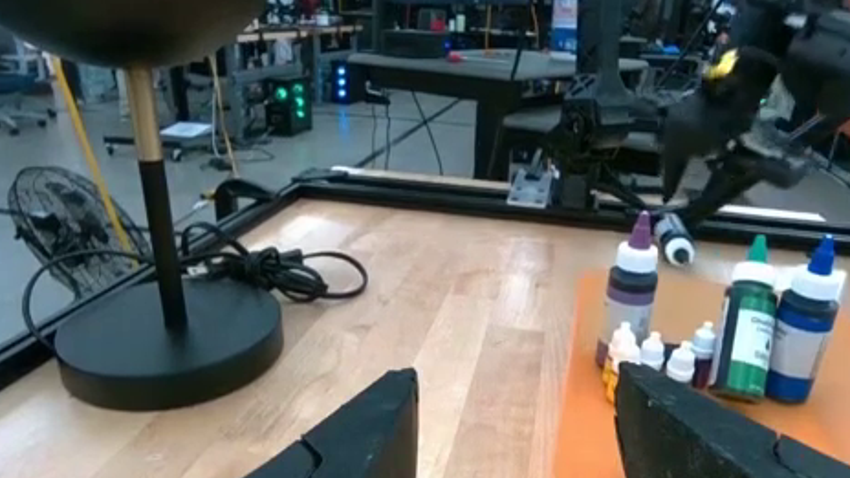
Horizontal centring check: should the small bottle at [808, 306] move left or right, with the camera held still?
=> Left.
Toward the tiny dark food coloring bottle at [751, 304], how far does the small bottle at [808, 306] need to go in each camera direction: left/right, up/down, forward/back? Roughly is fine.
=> 3 cm left, 0 cm up, 1 cm forward.
